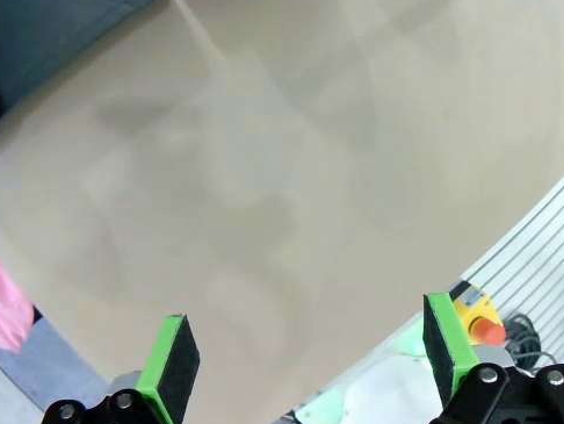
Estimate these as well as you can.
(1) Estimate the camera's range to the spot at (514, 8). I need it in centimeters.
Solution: 35.9
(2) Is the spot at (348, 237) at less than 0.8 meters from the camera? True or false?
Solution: True.
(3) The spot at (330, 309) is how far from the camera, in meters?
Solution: 0.382
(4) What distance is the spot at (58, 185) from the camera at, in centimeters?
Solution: 31.1
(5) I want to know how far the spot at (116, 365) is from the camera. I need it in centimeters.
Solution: 35.1
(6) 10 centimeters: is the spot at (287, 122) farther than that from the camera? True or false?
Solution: True.
